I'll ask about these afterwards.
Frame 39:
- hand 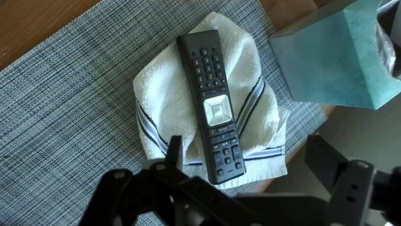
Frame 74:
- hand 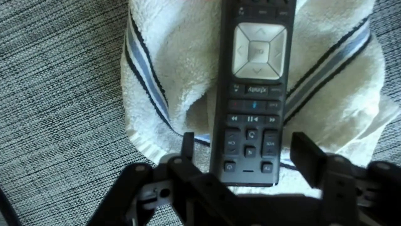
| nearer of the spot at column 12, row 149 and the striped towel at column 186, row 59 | striped towel at column 186, row 59 |
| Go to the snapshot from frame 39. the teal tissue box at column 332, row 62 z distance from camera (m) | 0.258 |
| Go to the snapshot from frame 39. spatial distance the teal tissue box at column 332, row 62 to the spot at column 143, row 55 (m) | 0.225 |
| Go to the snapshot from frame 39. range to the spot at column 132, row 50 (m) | 0.292 |
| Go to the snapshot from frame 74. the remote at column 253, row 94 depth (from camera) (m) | 0.151 |
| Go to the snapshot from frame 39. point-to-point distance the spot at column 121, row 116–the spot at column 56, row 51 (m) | 0.105 |
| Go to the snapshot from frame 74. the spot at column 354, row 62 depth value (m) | 0.159 |
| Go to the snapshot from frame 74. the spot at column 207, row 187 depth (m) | 0.092 |
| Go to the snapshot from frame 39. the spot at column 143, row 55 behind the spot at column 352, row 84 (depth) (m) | 0.047 |
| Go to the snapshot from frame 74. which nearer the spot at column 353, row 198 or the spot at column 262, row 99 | spot at column 353, row 198 |
